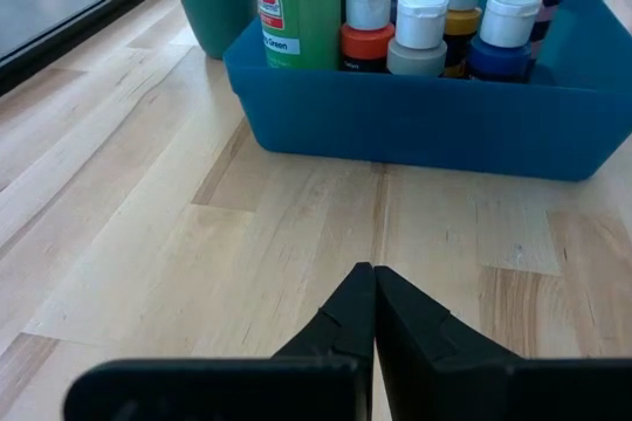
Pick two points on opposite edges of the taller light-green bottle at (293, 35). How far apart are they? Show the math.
Actual size: about 4.5 cm
Endpoints: (263, 35), (338, 35)
Apparent size = 338 - 263 = 75 px
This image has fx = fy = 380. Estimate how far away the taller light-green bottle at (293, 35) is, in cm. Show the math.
Distance = focal length * actual size / apparent size = 380 * 4.5 / 75 = 22.8 cm
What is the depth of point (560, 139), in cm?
22.2
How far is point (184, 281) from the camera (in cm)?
20.4
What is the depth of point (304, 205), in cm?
24.0
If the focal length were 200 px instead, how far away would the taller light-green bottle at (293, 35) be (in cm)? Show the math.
Distance = focal length * actual size / apparent size = 200 * 4.5 / 75 = 12.0 cm
